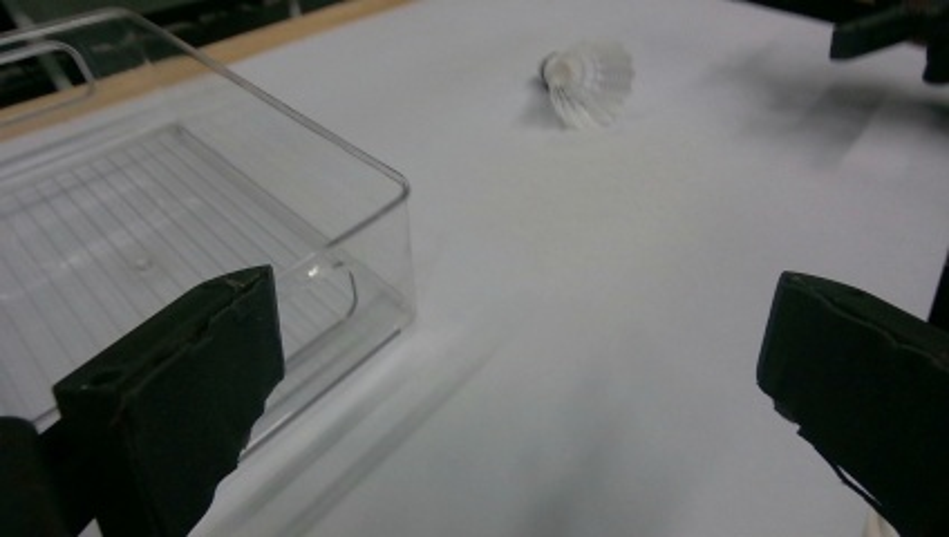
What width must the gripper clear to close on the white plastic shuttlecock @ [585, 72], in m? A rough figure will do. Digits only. 0.06
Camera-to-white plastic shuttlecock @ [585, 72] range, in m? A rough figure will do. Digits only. 0.37
